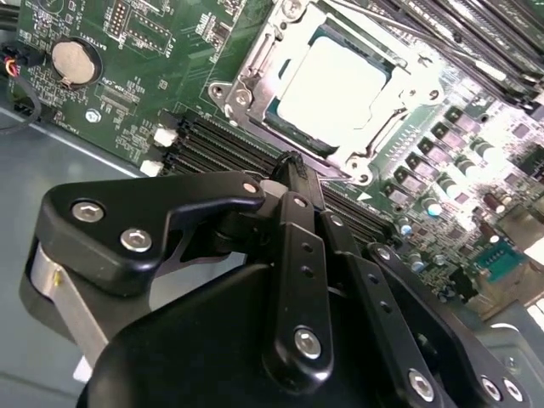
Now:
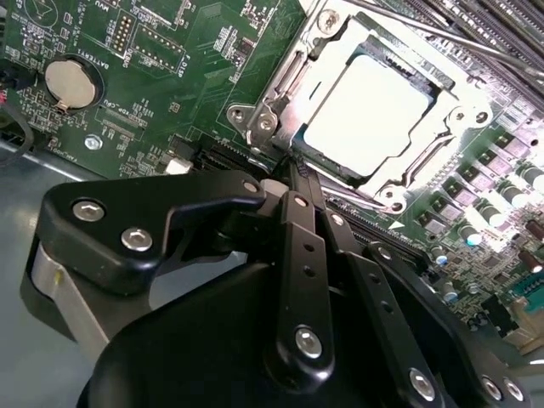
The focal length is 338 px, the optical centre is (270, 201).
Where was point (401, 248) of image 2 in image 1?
[369, 218]
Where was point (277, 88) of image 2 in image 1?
[250, 66]
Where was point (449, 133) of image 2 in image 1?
[405, 108]
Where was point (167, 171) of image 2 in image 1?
[156, 139]
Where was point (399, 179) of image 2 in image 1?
[364, 152]
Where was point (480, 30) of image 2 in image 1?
[426, 16]
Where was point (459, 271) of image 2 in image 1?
[425, 243]
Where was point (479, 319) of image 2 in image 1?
[447, 290]
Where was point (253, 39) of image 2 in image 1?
[229, 24]
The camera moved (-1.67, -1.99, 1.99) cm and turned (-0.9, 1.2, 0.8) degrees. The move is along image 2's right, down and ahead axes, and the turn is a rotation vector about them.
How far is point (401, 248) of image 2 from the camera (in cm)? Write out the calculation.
Match in image 1: (369, 218)
Lens distortion: small
Corrected for the turn = (369, 218) rotated by (0.9, -1.2, -0.8) degrees = (361, 211)
Disparity in x = 361 - 401 = -40 px
Pixels from centre = 361 - 270 = 91 px
Depth = (focal length × move right - pixels from centre × move ahead) / disparity = (338 × (-1.67) - 91 × 1.99) / (-40) = (-564.46 - 181.09) / (-40) = -745.55 / (-40) = 18.6 cm
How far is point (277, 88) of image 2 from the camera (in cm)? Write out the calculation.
Match in image 1: (250, 66)
Lens distortion: small
Corrected for the turn = (250, 66) rotated by (0.9, -1.2, -0.8) degrees = (241, 60)
Disparity in x = 241 - 277 = -36 px
Pixels from centre = 241 - 270 = -29 px
Depth = (focal length × move right - pixels from centre × move ahead) / disparity = (338 × (-1.67) - (-29) × 1.99) / (-36) = (-564.46 - (-57.71)) / (-36) = -506.75 / (-36) = 14.1 cm
